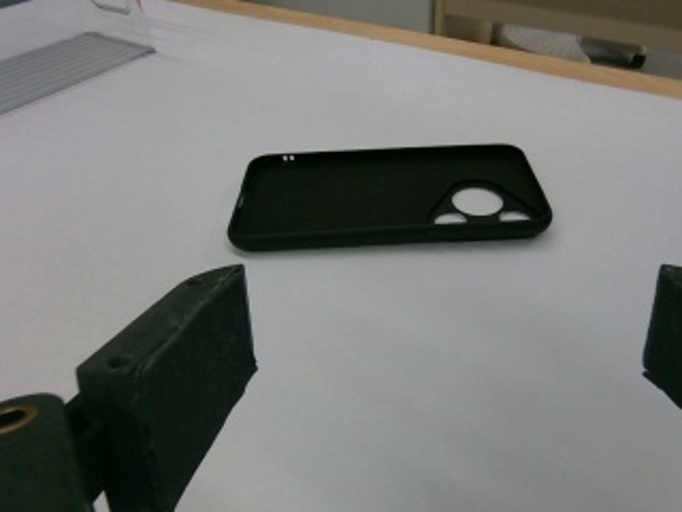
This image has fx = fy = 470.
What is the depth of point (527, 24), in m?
1.373
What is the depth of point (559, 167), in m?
0.290
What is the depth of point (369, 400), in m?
0.176
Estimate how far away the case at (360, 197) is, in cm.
26.6
